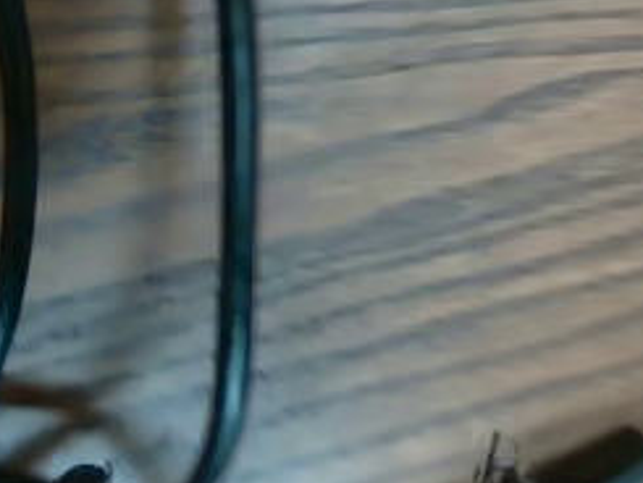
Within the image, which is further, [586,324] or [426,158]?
[586,324]

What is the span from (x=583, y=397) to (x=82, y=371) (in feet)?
0.306

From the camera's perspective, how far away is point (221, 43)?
12.2cm

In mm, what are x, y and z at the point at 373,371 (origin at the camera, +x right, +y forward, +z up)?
(9, 150, -23)

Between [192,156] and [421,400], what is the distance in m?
0.062

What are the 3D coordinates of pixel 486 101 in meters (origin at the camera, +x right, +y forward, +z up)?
(0.027, 0.138, 0.023)

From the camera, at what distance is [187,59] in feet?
0.404

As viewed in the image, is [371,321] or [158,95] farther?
[371,321]

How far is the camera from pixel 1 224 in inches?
4.87

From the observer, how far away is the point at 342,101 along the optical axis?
0.431ft

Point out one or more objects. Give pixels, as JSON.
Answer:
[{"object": "cables", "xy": [19, 135]}]

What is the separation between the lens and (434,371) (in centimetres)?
15.3

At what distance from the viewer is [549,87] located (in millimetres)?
140

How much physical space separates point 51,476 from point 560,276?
9.4cm

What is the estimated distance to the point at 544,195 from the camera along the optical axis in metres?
0.147

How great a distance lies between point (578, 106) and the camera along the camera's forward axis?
142mm

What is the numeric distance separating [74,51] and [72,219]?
2.5 centimetres
